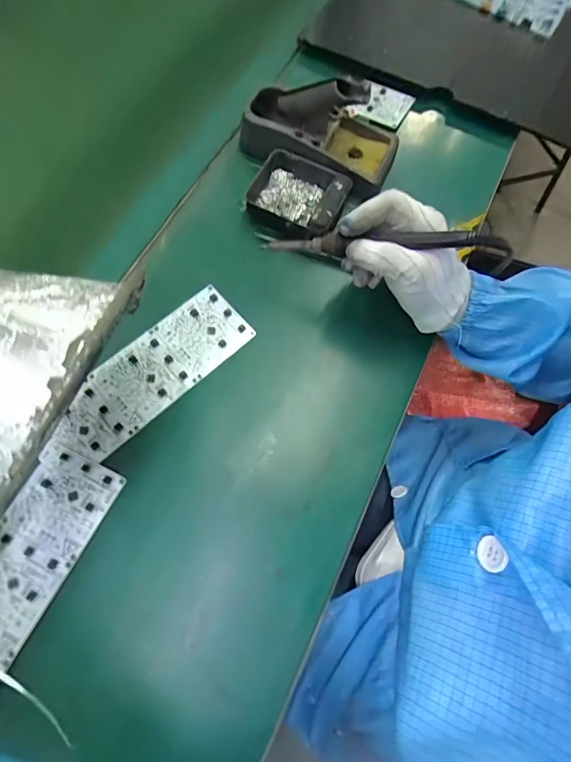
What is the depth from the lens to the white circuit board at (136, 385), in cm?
37.6
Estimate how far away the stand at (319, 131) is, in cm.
44.2
